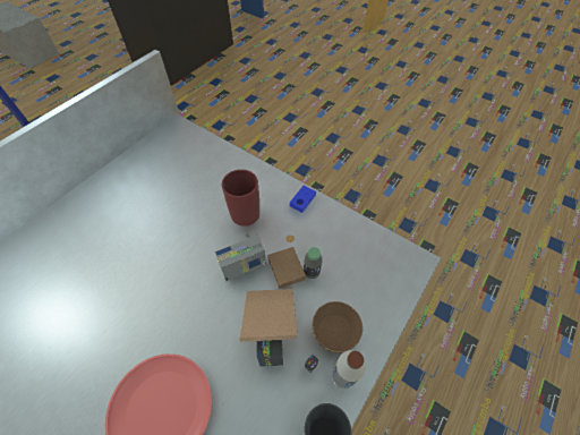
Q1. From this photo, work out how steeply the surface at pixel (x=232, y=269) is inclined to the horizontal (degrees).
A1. 89

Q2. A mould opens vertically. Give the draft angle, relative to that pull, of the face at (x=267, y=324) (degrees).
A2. 51

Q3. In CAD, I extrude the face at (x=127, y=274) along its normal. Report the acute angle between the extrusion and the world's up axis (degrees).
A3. 0

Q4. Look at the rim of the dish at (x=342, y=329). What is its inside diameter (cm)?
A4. 11.1

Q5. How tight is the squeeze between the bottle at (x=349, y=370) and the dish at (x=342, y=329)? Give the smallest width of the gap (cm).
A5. 1.2

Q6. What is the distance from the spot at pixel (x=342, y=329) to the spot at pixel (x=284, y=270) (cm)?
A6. 20.1

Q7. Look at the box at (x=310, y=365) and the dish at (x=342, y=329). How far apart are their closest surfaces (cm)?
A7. 2.9

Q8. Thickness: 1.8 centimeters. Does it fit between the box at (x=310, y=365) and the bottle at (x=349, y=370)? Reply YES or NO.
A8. YES

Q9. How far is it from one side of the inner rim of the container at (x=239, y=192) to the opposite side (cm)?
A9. 8.6

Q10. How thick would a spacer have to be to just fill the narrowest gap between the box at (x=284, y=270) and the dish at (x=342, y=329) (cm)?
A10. 9.4

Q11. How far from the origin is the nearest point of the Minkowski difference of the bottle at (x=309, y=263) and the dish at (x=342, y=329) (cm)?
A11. 8.6

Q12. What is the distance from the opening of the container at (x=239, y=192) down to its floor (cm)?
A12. 13.8

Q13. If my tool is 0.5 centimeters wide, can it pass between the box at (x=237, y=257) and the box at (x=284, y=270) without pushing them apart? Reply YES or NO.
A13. YES

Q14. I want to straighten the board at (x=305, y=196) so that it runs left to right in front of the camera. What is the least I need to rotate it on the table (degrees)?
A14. 57

